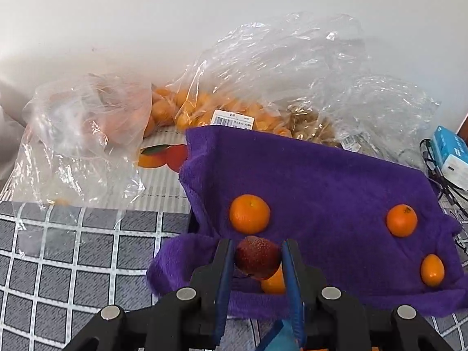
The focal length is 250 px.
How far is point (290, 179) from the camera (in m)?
0.309
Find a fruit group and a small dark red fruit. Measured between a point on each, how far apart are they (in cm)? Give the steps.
Fruit group: pixel (400, 218), depth ≈ 26.5 cm
Small dark red fruit: pixel (257, 256), depth ≈ 11.7 cm
Gap in the image plane ≈ 17.3 cm
Depth gap = 26.5 - 11.7 = 14.8 cm
Distance = √(gap in the image plane² + depth gap²) = √(17.3² + 14.8²) = 22.8 cm
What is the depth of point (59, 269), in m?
0.172
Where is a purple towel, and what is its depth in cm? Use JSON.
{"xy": [328, 197], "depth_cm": 30.2}
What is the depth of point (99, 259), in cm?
19.2
